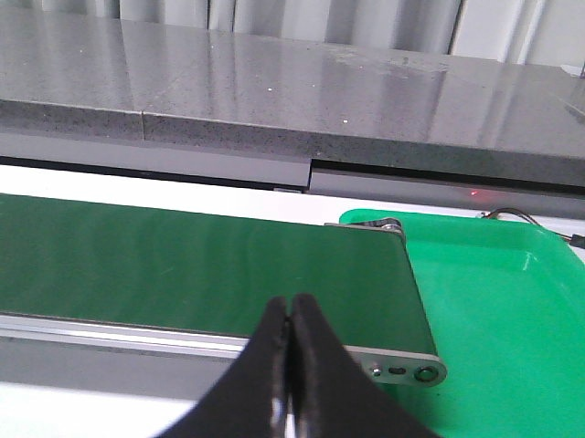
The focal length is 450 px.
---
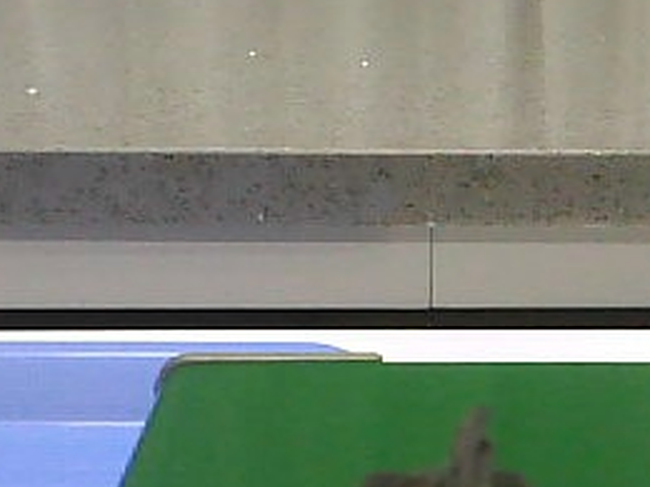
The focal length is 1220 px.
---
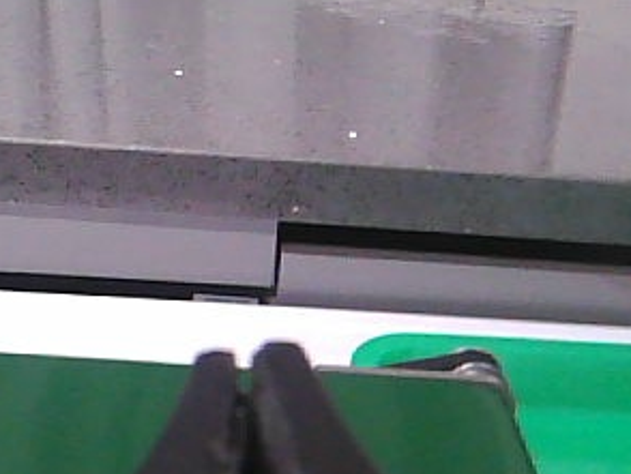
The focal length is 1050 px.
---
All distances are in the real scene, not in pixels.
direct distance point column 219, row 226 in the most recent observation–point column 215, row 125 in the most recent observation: 0.07 m.
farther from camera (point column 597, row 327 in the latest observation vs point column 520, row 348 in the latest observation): Point column 597, row 327 in the latest observation.
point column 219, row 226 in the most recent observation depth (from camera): 0.62 m.
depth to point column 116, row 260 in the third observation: 0.63 m.
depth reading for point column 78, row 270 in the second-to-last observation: 0.64 m.
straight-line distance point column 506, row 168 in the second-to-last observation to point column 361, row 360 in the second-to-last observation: 0.19 m.
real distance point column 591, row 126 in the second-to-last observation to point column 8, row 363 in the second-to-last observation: 0.31 m.
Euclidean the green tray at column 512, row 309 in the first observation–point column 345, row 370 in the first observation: 0.44 m.
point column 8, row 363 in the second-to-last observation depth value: 0.54 m.
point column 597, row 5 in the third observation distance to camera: 1.13 m.
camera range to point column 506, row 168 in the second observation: 0.59 m.
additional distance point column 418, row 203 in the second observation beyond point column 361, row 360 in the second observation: 0.16 m.
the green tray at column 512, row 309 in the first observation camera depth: 0.46 m.
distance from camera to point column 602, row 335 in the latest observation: 0.64 m.
